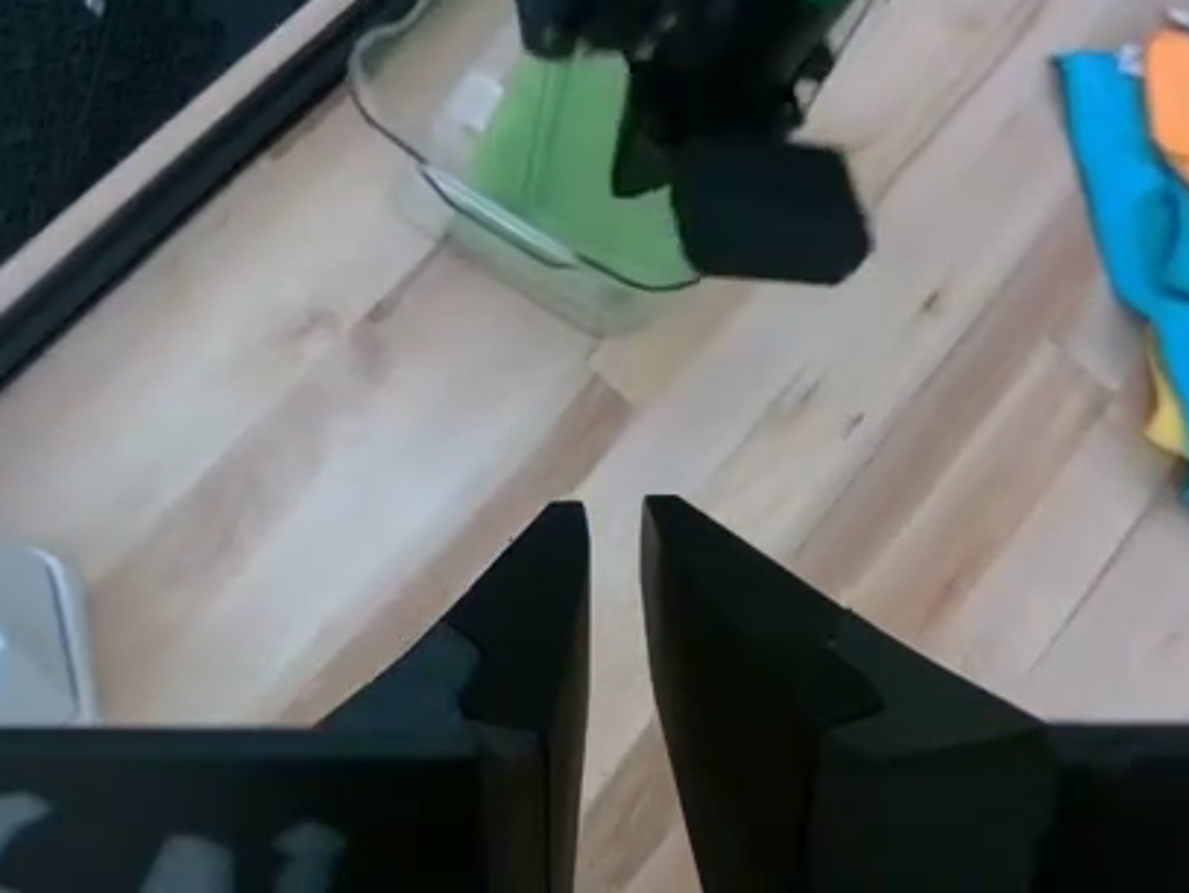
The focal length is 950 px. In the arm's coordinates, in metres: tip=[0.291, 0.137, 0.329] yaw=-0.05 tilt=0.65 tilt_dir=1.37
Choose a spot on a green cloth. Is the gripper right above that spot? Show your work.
Green cloth: pixel (549, 144)
Spot straight below the gripper: (468, 631)
Gap right in the picture: about 0.038 m
Gap up in the picture: about 0.241 m
Picture right, in the arm's axes = (cos(yaw), sin(yaw)) = (cos(-0.05), sin(-0.05)) = (0.999, -0.050)
Picture up, in the arm's axes = (-sin(yaw), cos(yaw)) = (0.050, 0.999)
Move = gap right * picture right + gap up * picture up = 0.038 * (0.999, -0.050) + 0.241 * (0.050, 0.999) = (0.050, 0.239) m
Target = tip + move = (0.291, 0.137) + (0.050, 0.239) = (0.341, 0.376) m
Length of the move = sqrt(0.050^2 + 0.239^2) = 0.244 m
Lined up (within 0.02 m)? 0.244 >= 0.02, so no
